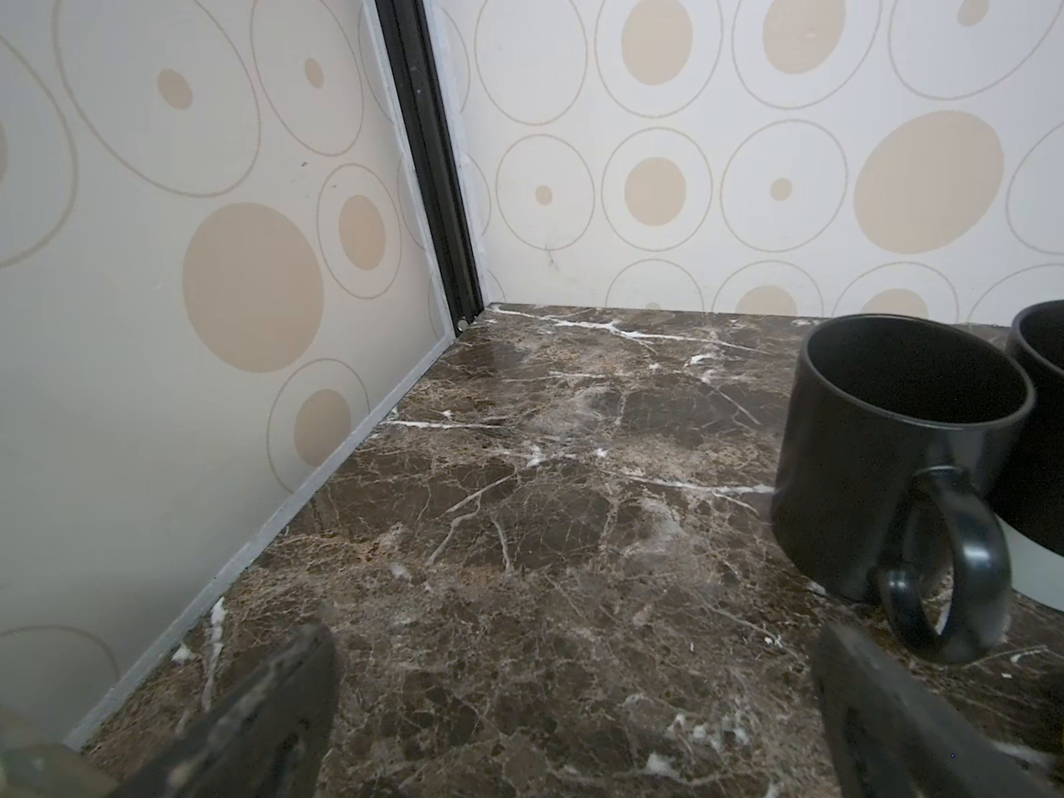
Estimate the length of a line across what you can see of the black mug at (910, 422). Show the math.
Physical size ≈ 12.2 cm
Endpoints: (883, 606), (925, 321)
Size in pixels = sqrt((925 - 883)^2 + (606 - 321)^2) = 288 px
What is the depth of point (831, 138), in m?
0.40
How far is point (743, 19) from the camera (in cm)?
37.6
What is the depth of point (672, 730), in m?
0.18
